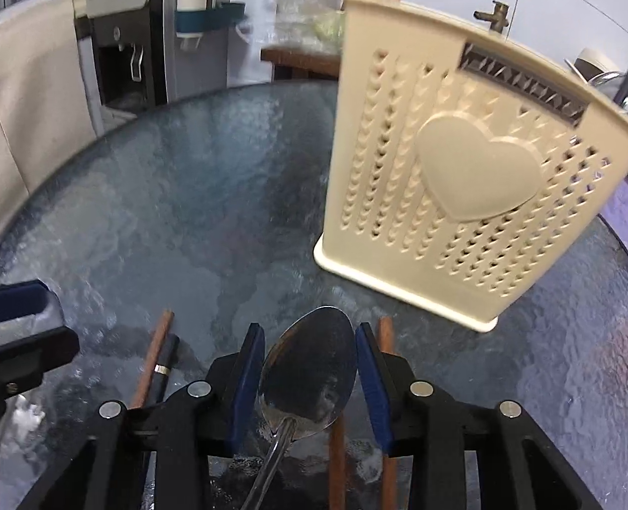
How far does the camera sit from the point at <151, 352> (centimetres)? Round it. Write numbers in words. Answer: fourteen centimetres
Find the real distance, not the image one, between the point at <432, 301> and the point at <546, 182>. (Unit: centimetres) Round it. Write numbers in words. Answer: ten centimetres
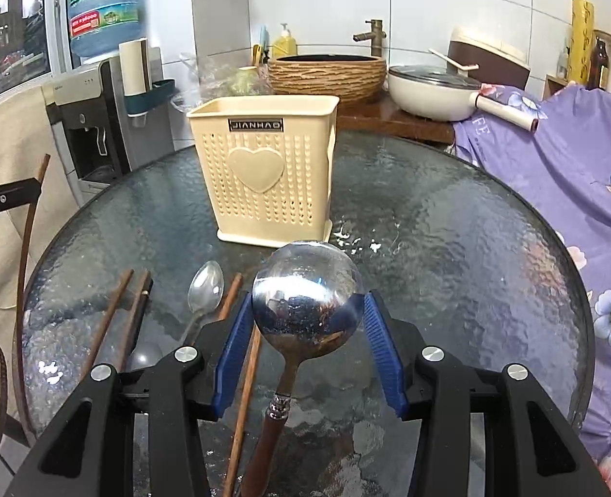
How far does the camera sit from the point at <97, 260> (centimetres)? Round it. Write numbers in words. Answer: thirty-three centimetres
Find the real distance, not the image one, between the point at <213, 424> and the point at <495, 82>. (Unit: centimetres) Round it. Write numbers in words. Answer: one hundred seven centimetres
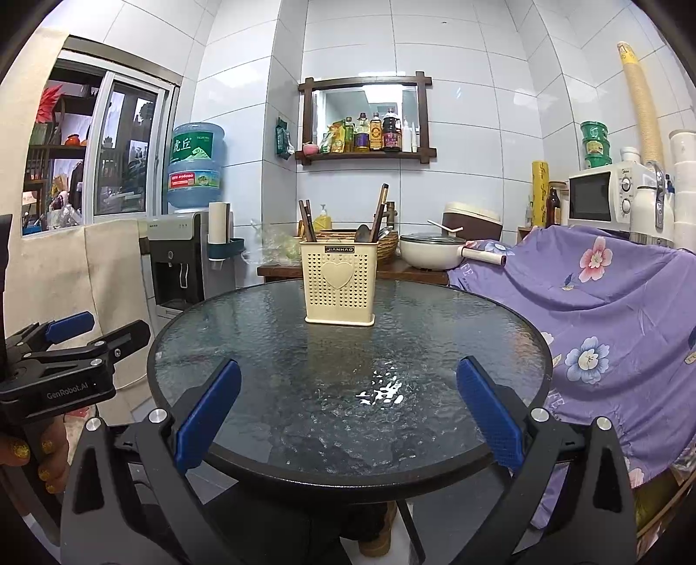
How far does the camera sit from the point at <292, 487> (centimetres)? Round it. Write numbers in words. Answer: seventeen centimetres
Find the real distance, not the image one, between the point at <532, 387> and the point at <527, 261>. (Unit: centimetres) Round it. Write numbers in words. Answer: seventy-nine centimetres
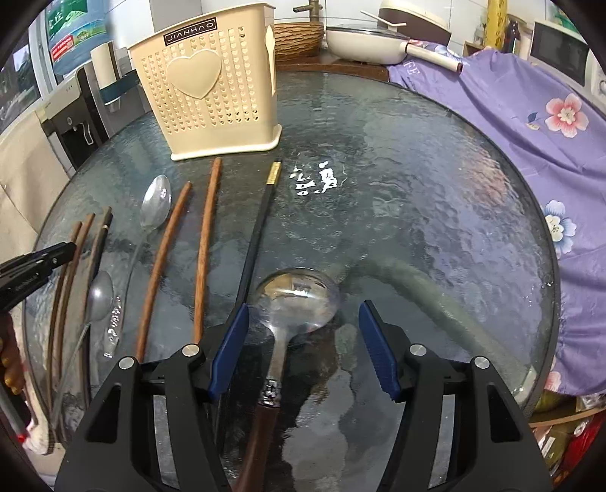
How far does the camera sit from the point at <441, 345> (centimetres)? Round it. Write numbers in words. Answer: eleven centimetres
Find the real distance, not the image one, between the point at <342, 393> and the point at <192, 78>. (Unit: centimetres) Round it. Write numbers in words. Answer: twenty-seven centimetres
